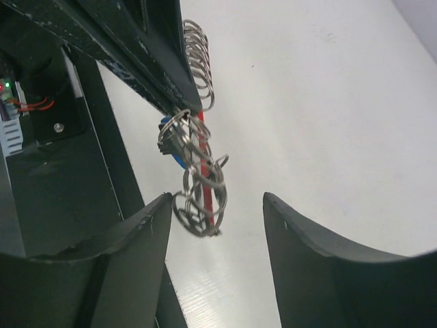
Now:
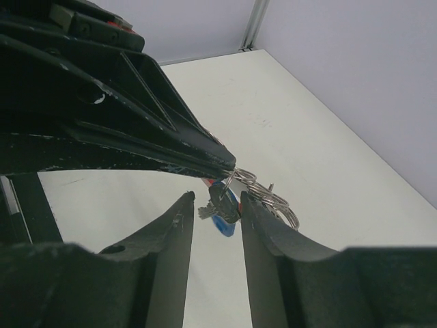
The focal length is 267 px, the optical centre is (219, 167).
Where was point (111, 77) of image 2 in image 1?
moved
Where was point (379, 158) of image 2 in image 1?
out of view
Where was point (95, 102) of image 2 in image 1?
moved
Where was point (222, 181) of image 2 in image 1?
moved
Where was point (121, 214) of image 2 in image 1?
hidden
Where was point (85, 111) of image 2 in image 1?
moved
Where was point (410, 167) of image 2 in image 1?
out of view
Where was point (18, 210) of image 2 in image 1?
[82, 95]
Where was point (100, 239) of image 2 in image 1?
[150, 131]
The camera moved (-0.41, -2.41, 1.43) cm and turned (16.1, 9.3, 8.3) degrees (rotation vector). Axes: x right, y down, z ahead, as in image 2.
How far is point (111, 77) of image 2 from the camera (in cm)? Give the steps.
Match in image 1: it moved, so can't triangulate
Depth ≈ 13.1 cm
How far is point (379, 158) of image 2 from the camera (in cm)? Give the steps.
Match in image 1: out of view, so can't triangulate
Depth ≈ 66.6 cm
